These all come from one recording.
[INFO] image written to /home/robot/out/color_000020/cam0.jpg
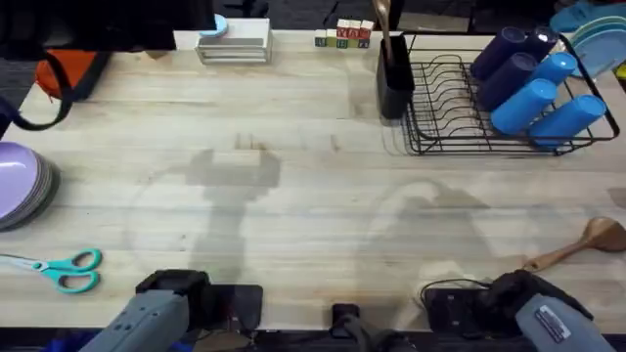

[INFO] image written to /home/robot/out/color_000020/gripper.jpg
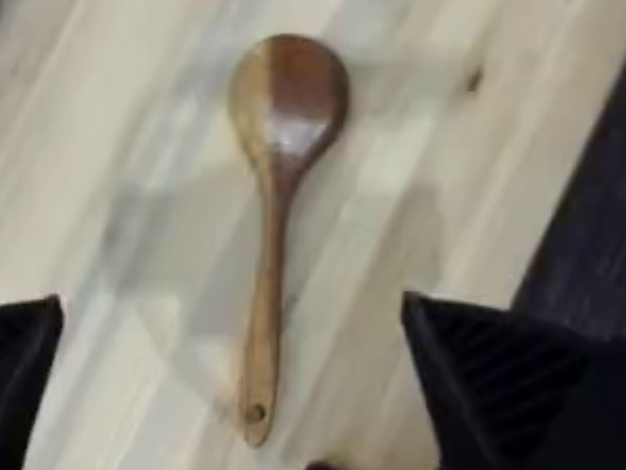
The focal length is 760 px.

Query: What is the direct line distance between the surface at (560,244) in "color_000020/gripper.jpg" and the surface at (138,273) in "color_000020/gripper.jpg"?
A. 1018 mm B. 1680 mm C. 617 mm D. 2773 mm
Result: A.
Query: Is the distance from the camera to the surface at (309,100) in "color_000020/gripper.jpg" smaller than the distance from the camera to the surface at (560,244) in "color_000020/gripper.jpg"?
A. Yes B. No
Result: A.
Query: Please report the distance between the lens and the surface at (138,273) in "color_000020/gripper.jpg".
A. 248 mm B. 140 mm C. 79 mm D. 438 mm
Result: D.
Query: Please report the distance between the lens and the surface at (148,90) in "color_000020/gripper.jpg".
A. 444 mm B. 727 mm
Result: A.
